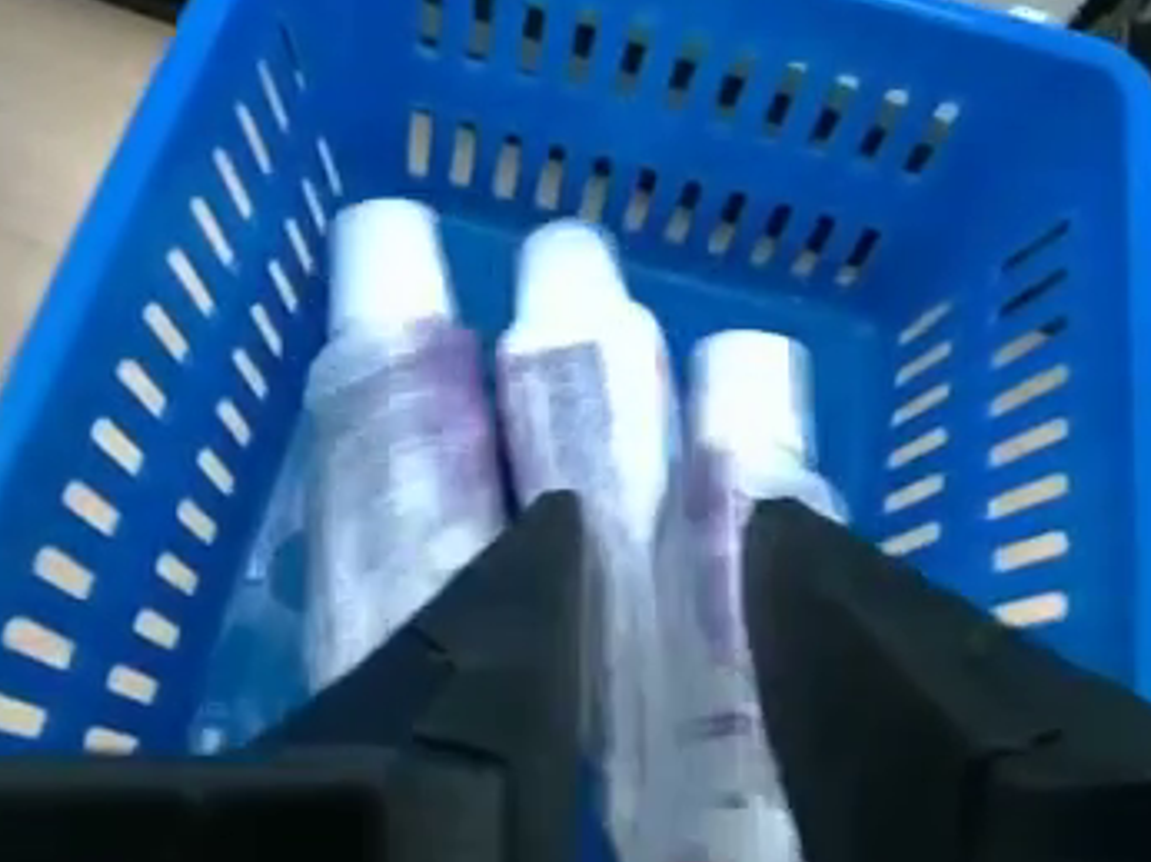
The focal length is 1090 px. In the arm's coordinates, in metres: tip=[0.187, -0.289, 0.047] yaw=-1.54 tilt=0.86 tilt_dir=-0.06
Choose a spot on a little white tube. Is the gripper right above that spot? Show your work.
Little white tube: pixel (630, 464)
Going straight down, the gripper lands at: (624, 582)
Gap right in the picture: about 0.001 m
Gap up in the picture: about 0.015 m
Picture right, in the arm's axes = (cos(yaw), sin(yaw)) = (cos(-1.54), sin(-1.54)) = (0.031, -1.000)
Picture up, in the arm's axes = (-sin(yaw), cos(yaw)) = (1.000, 0.031)
Move = gap right * picture right + gap up * picture up = 0.001 * (0.031, -1.000) + 0.015 * (1.000, 0.031) = (0.015, -0.001) m
New position = tip + move = (0.187, -0.289) + (0.015, -0.001) = (0.202, -0.290) m
Length of the move = sqrt(0.015^2 + (-0.001)^2) = 0.015 m
Lined up (within 0.02 m)? 0.015 < 0.02, so yes
